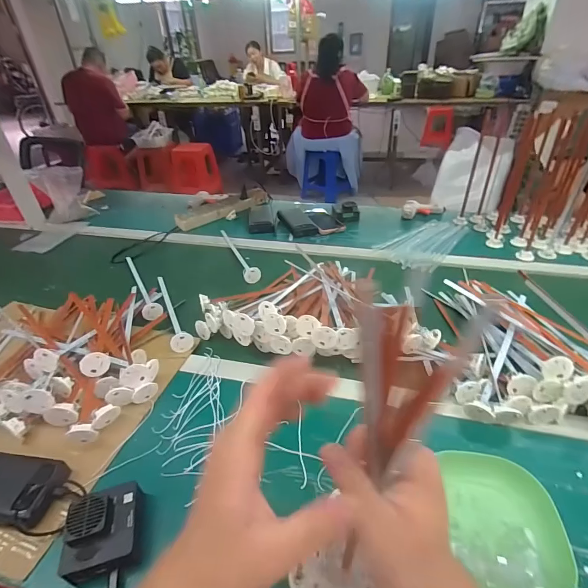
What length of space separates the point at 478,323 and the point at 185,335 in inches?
20.68

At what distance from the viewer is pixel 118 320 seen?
657mm

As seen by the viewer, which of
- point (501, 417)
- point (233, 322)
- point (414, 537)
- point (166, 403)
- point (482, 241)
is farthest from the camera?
point (482, 241)

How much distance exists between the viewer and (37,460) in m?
0.44

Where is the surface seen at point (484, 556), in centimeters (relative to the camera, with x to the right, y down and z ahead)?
(19.8, 27.4, 36.5)

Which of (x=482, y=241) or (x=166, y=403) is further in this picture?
(x=482, y=241)

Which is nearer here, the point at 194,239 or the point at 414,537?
the point at 414,537

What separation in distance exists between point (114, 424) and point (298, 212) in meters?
0.75

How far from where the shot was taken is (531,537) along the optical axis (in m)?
0.38

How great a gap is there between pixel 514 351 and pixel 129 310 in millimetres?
691

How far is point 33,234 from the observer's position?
1113 mm

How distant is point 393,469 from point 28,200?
1383 millimetres

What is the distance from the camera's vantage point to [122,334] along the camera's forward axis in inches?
24.81

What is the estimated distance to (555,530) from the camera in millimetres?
367

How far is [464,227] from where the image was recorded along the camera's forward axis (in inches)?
39.82

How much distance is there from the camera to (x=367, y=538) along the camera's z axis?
20.5 centimetres

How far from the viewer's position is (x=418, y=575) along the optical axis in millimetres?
202

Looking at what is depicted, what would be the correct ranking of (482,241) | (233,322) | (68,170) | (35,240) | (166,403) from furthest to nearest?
(68,170) > (35,240) > (482,241) > (233,322) > (166,403)

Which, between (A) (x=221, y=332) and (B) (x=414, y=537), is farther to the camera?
(A) (x=221, y=332)

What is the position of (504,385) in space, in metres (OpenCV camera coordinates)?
(0.309, 0.134, 0.514)

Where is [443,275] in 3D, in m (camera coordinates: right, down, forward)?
(0.348, -0.044, 0.811)

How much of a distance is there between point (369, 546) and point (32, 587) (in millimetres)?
394

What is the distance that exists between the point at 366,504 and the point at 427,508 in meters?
0.04
